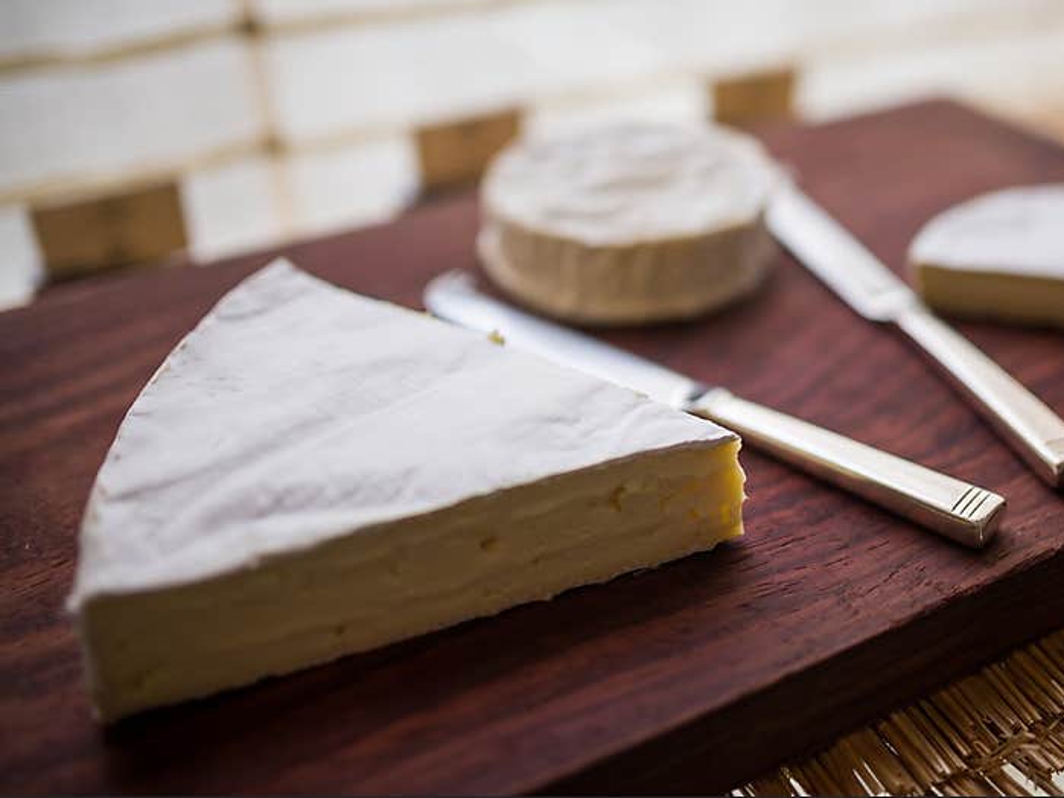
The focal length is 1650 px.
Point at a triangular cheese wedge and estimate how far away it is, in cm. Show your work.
Pixel: (363, 489)
Endpoints: (79, 544), (732, 434)
Apparent size = √((732 - 79)² + (544 - 434)²) = 662 px
Physical size ≈ 15.3 cm
Distance = focal length · physical size / apparent size = 1650 · 15.3 / 662 = 38.1 cm
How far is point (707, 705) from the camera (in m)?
0.363
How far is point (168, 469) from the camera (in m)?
0.373
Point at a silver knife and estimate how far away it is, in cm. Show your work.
Pixel: (739, 413)
Endpoints: (423, 290), (994, 527)
Apparent size = √((994 - 423)² + (527 - 290)²) = 618 px
Physical size ≈ 16.0 cm
Distance = focal length · physical size / apparent size = 1650 · 16.0 / 618 = 42.7 cm
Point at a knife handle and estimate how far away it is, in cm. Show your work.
Pixel: (860, 468)
Endpoints: (696, 401), (994, 526)
Apparent size = √((994 - 696)² + (526 - 401)²) = 323 px
Physical size ≈ 8.1 cm
Distance = focal length · physical size / apparent size = 1650 · 8.1 / 323 = 41.4 cm
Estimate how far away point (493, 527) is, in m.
0.378
